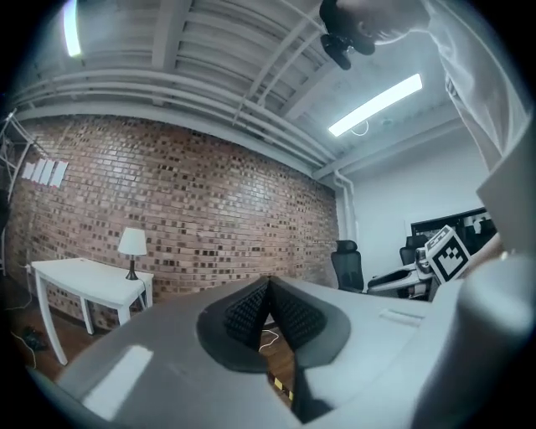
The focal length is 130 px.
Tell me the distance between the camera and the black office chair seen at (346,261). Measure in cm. 139.8 centimeters.
